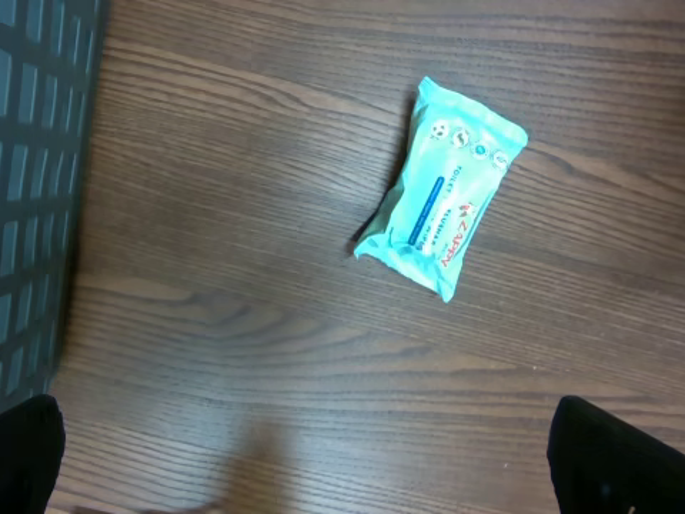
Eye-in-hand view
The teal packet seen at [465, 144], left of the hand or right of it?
right

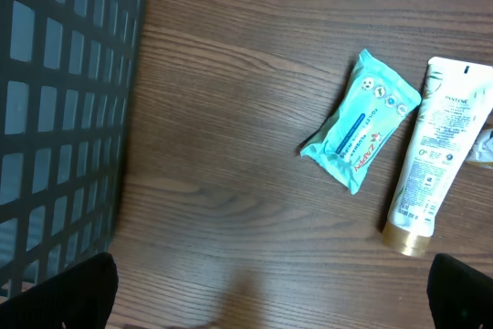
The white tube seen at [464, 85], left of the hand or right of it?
right

